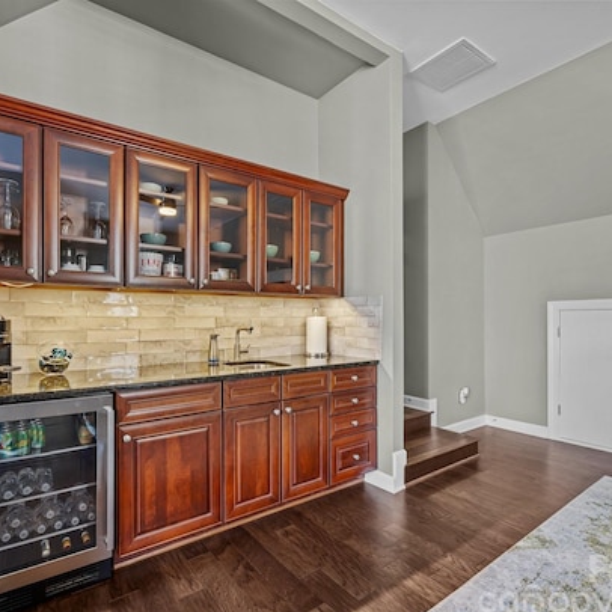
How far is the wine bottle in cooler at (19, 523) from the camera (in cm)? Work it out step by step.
Edge pixels: (17, 505), (17, 540)
True size ≈ 16.0 cm
Size in pixels = 540 - 505 = 35 px
Focal length ≈ 400 px
Depth = focal length × true size / size in pixels = 400 × 16.0 / 35 = 182.9 cm
